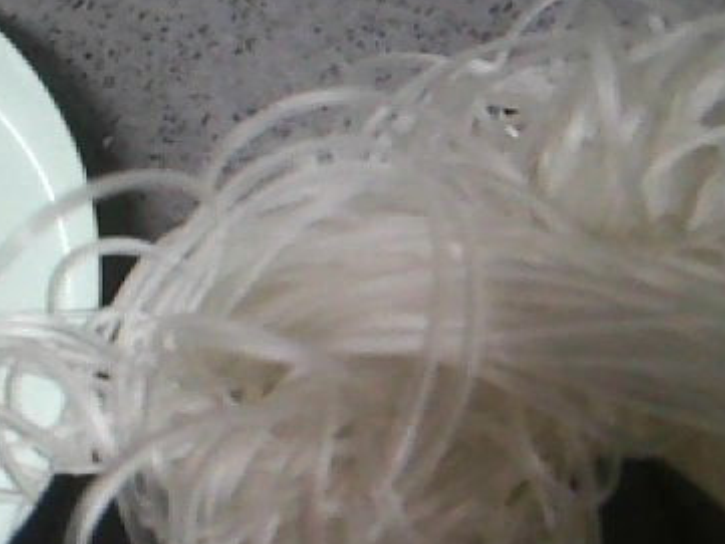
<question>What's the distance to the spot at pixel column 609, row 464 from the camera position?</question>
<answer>116 mm</answer>
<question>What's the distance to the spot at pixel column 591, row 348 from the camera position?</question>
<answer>121 mm</answer>
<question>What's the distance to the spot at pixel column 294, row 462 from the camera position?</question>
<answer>116 mm</answer>
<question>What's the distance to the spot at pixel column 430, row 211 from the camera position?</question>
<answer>129 mm</answer>
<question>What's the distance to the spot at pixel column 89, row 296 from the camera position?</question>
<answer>202 mm</answer>
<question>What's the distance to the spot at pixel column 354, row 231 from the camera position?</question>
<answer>130 mm</answer>
